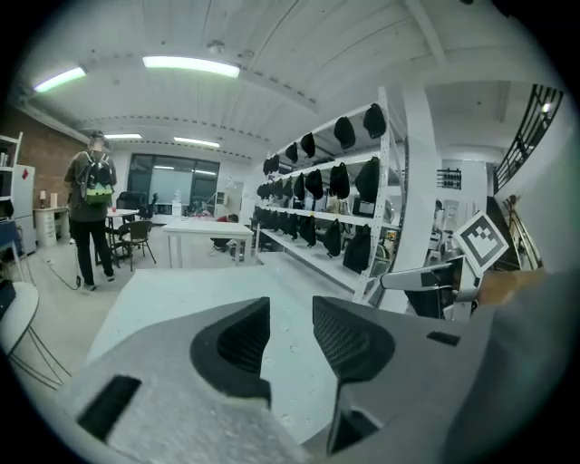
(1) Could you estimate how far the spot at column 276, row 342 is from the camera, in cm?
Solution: 32
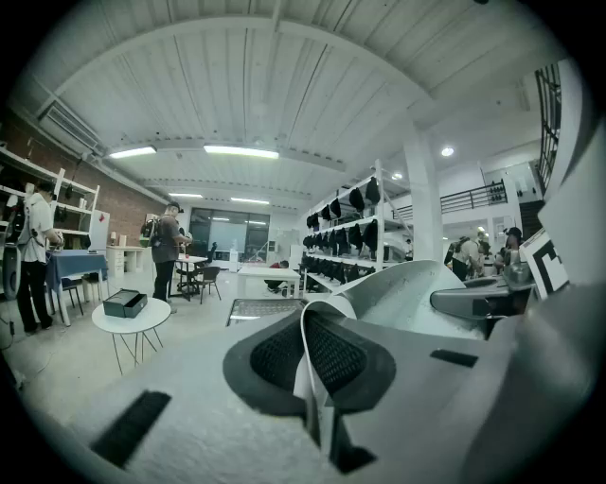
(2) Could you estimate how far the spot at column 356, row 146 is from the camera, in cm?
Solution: 213
